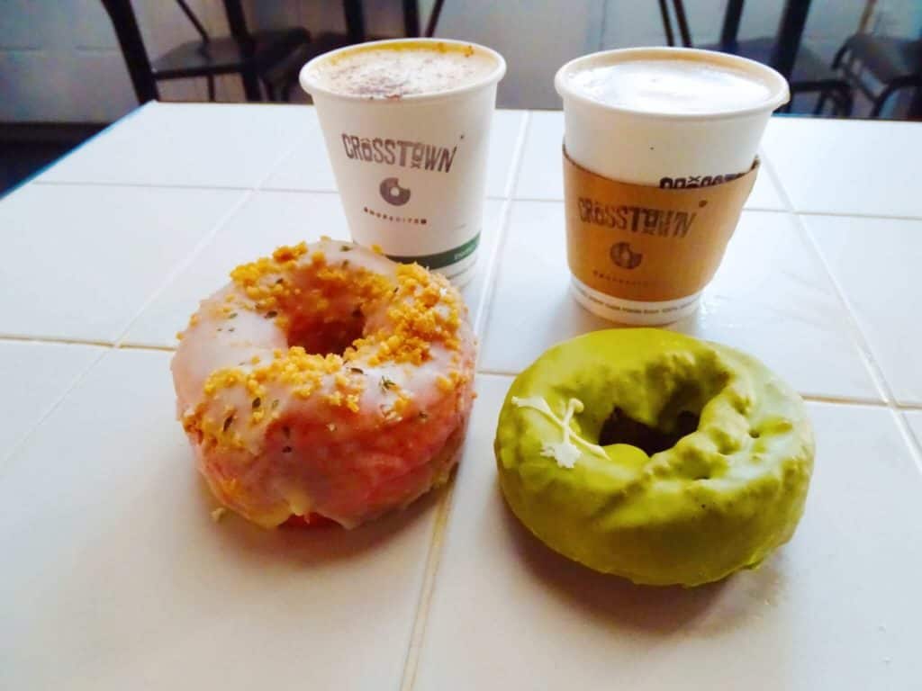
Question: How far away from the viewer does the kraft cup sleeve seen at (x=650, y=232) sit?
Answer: Looks like 37.9cm.

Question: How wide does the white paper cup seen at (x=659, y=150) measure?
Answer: It's about 6.6cm across.

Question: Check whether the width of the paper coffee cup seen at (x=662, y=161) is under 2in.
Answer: No.

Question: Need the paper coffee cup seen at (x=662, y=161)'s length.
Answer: I'd guess 10.0cm.

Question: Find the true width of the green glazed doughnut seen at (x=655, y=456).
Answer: The green glazed doughnut seen at (x=655, y=456): about 9.4cm.

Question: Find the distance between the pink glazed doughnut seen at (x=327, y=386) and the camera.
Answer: That's 31.7cm.

